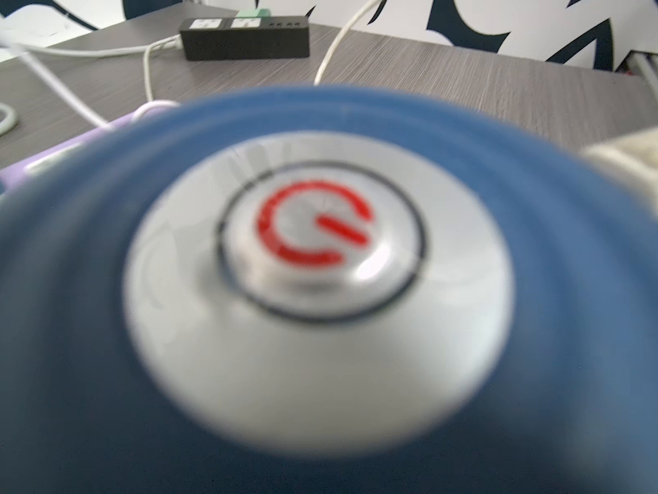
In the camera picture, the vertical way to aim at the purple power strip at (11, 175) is up.
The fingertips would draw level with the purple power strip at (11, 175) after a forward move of 9.6 centimeters.
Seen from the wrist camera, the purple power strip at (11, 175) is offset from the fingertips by 17.3 centimeters left.
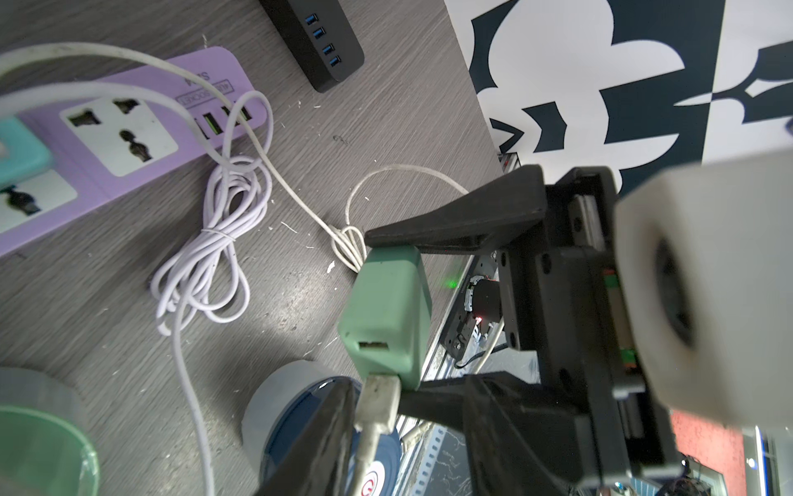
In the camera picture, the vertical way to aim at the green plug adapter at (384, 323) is up.
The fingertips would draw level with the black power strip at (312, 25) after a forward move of 21.0 centimeters.
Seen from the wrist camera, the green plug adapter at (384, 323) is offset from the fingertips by 0.6 centimeters left.
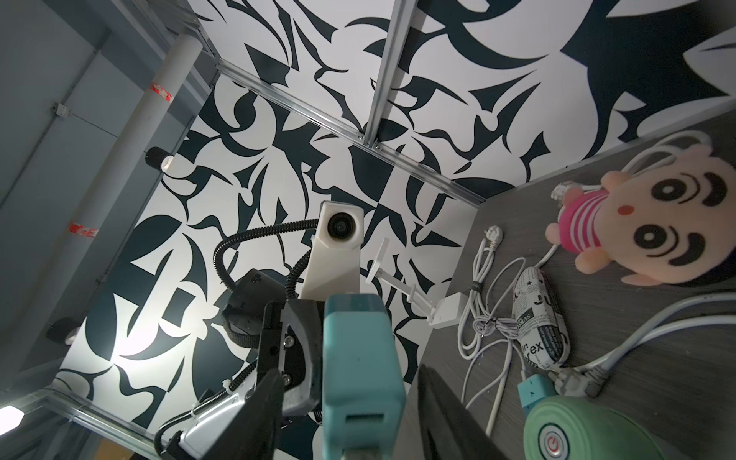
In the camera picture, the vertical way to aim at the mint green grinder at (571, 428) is down.
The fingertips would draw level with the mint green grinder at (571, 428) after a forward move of 5.8 centimeters.
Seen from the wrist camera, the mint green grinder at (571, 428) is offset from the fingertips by 17.4 centimeters right.
